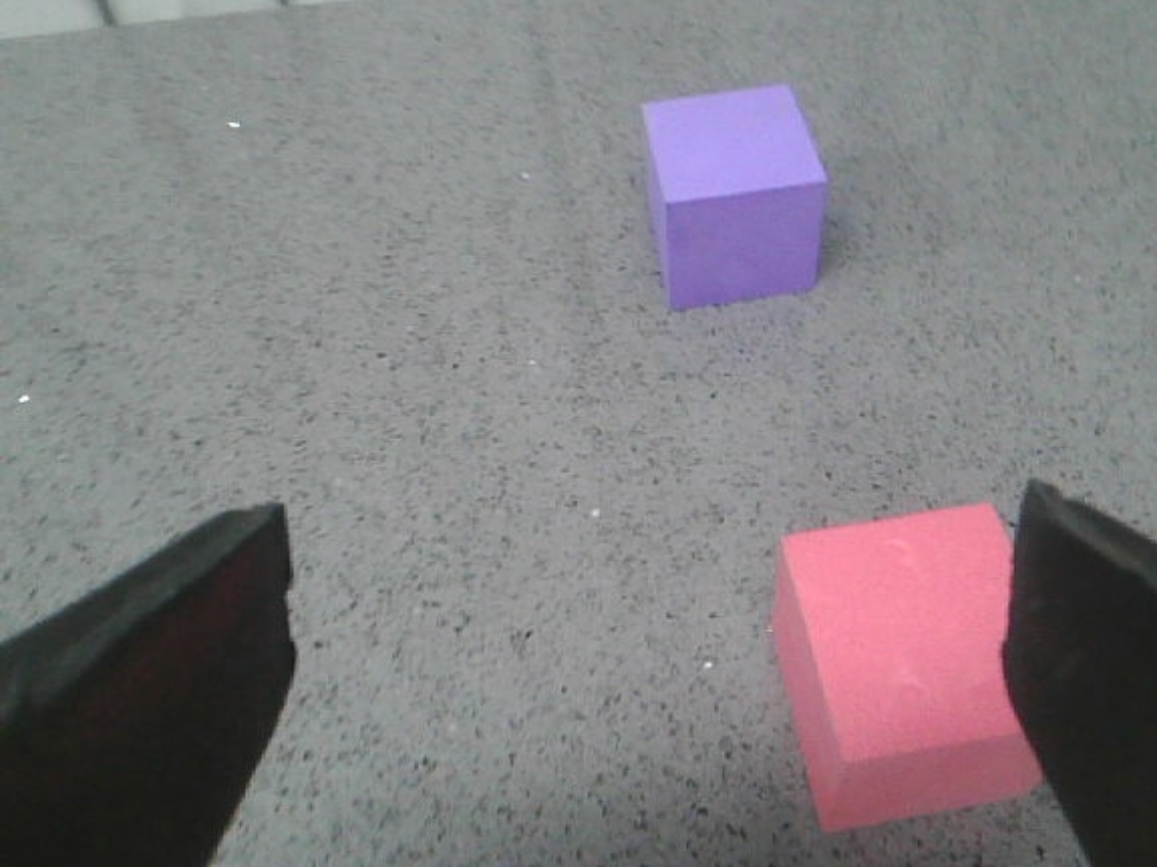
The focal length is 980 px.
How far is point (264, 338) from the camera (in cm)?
40.8
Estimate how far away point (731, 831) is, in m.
0.28
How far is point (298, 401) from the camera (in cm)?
38.7
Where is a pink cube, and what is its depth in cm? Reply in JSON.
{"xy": [906, 666], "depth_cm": 24.7}
